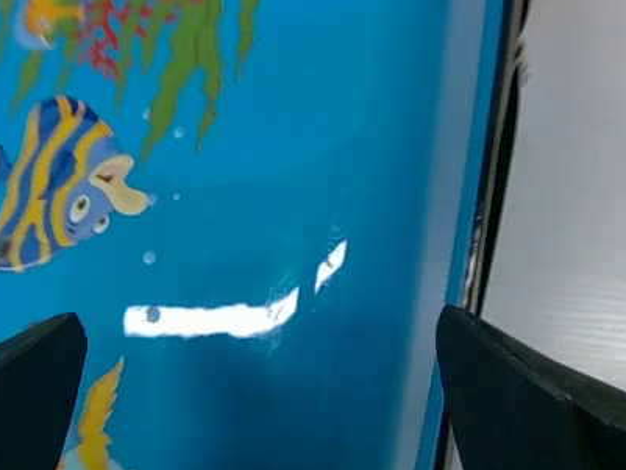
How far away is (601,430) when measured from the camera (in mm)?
76

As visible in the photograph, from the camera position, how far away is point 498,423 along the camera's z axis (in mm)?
108

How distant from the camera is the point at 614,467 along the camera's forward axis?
0.072m

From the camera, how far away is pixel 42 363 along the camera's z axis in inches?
4.66
